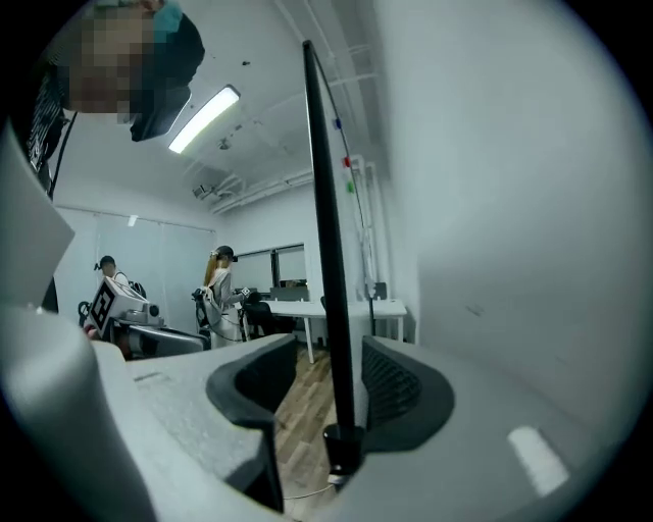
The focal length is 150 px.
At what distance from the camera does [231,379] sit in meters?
0.045

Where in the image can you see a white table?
[352,309]

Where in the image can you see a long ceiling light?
[205,117]
